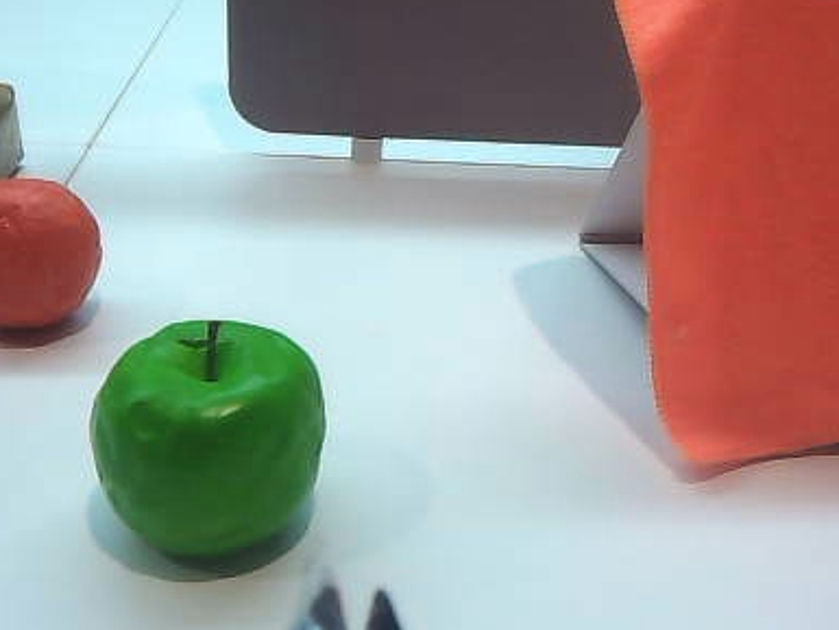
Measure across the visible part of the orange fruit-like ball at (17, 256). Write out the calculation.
Physical size ≈ 7.0 cm
Endpoints: (17, 177), (17, 330)
Apparent size = 330 − 177 = 153 px
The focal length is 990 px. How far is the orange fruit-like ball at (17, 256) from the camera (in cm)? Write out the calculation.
Distance from the camera = focal length × physical size / apparent size = 990 × 7.0 / 153 = 45.3 cm
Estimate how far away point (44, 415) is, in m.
0.421
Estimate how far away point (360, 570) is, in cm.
35.2
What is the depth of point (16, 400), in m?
0.429
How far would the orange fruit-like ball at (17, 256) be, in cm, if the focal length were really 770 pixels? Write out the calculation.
Distance from the camera = focal length × physical size / apparent size = 770 × 7.0 / 153 = 35.2 cm
